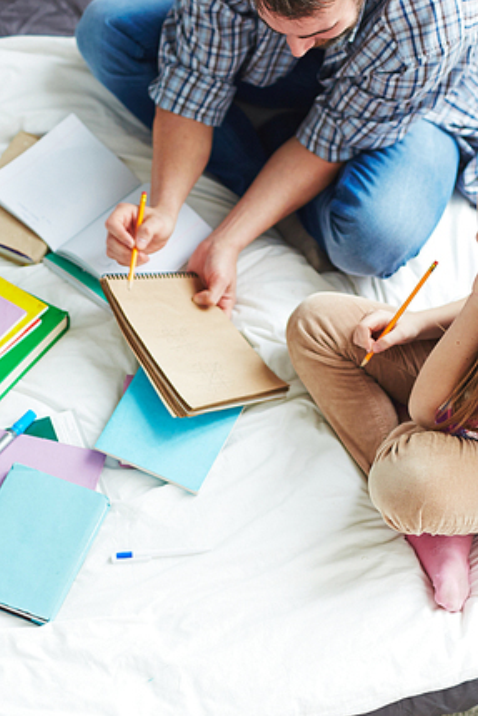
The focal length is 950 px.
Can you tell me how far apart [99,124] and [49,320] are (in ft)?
1.35

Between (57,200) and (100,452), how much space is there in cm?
42

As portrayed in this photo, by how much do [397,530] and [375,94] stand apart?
1.93ft

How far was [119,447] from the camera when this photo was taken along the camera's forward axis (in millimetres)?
1215

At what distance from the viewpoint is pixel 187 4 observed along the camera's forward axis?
134 centimetres

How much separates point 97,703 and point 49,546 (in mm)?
198

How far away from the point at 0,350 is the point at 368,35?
0.64 metres

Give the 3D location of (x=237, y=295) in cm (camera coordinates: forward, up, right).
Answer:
(140, 9, 0)

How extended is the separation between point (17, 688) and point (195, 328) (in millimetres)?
519

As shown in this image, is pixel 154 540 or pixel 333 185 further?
pixel 333 185

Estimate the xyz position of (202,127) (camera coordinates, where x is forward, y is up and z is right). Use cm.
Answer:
(141, 34, -5)

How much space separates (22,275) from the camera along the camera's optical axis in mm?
1391

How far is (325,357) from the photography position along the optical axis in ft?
4.09

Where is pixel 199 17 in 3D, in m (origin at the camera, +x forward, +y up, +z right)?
(1.33, 0.47, -0.05)

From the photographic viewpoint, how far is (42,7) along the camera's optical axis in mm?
1730

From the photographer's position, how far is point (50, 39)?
1666mm

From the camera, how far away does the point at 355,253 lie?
137 cm

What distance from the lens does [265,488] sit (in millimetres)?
1216

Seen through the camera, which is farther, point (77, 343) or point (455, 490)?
point (77, 343)

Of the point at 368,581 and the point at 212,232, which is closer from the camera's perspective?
the point at 368,581

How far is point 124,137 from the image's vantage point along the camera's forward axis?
157cm
